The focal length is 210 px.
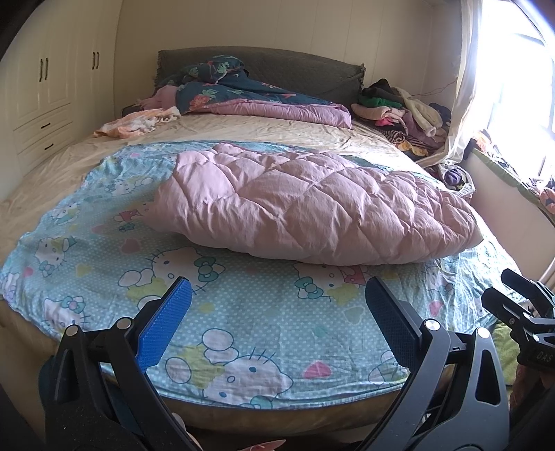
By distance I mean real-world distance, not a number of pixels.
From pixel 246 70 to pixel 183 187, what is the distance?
200.7 cm

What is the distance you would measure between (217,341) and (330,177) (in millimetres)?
260

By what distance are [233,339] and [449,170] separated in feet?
6.505

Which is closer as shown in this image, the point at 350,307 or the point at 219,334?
the point at 219,334

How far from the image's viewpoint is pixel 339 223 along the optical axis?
255 millimetres

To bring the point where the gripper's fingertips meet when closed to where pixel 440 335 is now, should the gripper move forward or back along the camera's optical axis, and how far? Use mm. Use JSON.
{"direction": "back", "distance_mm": 77}

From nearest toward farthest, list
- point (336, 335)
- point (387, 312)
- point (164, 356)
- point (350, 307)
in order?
point (387, 312), point (164, 356), point (336, 335), point (350, 307)

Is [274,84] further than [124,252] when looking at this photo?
Yes

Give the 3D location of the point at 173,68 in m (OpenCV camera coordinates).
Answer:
(-1.023, -1.509, 1.540)

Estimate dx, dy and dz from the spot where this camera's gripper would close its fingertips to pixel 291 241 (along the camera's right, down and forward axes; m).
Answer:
(0.018, -0.010, 0.118)

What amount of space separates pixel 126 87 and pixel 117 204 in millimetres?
2568

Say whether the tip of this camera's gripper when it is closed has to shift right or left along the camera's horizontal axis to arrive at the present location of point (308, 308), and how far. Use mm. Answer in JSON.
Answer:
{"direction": "right", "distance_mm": 39}

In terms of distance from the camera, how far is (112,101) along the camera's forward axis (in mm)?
1766

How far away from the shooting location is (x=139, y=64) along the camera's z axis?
5.191 ft

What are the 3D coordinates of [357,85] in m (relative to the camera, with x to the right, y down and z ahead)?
(0.833, -1.406, 1.792)

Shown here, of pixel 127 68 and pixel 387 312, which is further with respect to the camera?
pixel 127 68

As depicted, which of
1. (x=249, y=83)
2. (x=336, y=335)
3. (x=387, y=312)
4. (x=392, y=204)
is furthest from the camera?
(x=249, y=83)

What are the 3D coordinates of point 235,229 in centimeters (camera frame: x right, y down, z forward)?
(-4.7, 1.0, 23.7)

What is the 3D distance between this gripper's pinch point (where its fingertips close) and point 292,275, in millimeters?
159

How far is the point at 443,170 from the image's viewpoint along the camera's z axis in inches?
54.05

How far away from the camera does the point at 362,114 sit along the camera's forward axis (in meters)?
1.756

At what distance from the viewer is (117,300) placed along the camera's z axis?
0.653 feet

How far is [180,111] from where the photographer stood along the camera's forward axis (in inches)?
46.77

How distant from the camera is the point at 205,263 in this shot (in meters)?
0.275

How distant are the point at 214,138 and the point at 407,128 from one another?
1.705 metres

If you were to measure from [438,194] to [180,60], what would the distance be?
7.661 ft

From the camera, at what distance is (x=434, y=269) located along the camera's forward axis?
0.320m
